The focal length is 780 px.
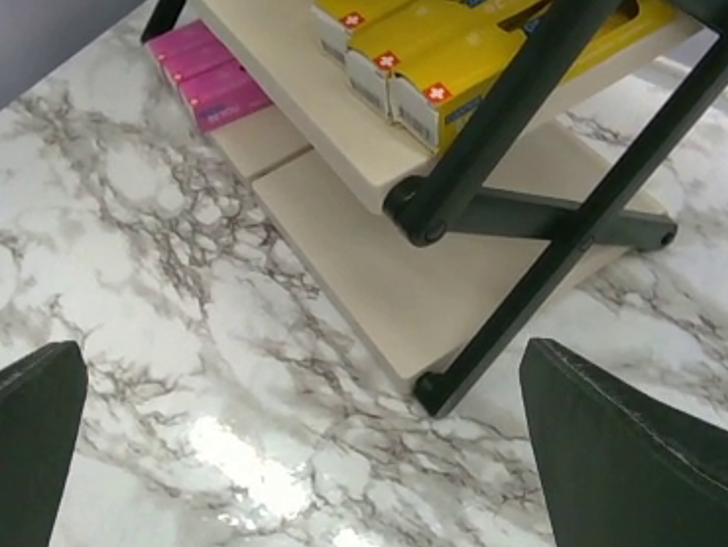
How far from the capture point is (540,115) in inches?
15.56

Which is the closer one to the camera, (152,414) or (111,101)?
(152,414)

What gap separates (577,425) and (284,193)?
543 mm

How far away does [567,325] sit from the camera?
57.6 cm

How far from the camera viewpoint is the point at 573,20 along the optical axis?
318mm

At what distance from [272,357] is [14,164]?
35.6 centimetres

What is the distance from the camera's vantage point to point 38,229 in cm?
68.8

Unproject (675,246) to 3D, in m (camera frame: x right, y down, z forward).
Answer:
(0.239, -0.021, 0.603)

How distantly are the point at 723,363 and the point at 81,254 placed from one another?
0.517m

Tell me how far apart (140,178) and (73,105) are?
0.142 m

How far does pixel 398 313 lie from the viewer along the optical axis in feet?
1.855

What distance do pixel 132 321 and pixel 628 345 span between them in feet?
1.251

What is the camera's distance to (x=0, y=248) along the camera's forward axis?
2.235ft

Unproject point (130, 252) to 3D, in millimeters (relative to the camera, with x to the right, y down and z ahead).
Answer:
(-202, -18, 661)

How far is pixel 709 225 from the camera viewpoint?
611 millimetres

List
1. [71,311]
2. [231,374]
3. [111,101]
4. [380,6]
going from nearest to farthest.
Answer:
1. [380,6]
2. [231,374]
3. [71,311]
4. [111,101]

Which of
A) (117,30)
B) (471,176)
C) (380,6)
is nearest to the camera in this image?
(471,176)

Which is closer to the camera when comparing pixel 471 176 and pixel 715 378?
pixel 471 176

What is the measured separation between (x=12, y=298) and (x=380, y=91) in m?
0.427

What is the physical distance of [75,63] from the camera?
815 mm

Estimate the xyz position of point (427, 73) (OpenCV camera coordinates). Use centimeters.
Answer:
(2.9, -9.1, 35.2)

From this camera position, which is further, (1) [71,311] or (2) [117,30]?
(2) [117,30]

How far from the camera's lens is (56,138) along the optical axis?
754mm
